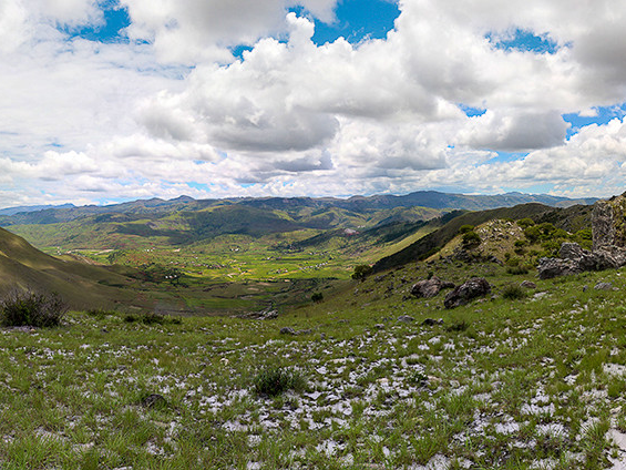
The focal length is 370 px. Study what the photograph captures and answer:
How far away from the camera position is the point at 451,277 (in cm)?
4393

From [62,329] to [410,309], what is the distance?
25.4 meters

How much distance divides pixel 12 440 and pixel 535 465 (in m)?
10.9

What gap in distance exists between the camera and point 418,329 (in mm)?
22829

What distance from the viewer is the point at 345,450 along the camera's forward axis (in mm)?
9253

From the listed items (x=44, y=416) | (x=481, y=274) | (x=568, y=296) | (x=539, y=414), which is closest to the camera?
(x=44, y=416)

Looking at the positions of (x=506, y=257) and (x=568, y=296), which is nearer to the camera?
(x=568, y=296)

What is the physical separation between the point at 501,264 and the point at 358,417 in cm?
4122

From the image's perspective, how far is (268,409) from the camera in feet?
39.0

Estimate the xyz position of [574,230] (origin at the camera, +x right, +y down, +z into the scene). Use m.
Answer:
(50.47, -0.95, 90.46)

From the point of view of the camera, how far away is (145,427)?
29.6ft

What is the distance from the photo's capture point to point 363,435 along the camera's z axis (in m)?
10.1

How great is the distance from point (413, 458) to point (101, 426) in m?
7.63

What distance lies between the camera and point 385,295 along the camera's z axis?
145ft

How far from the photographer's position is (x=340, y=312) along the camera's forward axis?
3803 cm

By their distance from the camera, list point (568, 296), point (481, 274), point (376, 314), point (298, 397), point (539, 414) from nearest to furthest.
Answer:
point (539, 414), point (298, 397), point (568, 296), point (376, 314), point (481, 274)

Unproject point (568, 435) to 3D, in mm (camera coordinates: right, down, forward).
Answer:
(5308, 4395, 9694)

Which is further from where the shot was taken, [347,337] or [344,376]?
[347,337]

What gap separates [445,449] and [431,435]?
61 cm

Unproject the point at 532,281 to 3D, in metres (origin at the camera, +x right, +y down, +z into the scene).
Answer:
(16.33, 3.66, 34.32)

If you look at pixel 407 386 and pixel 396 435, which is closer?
pixel 396 435

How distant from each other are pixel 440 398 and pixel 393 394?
1.45m

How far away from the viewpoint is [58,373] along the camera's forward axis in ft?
40.9
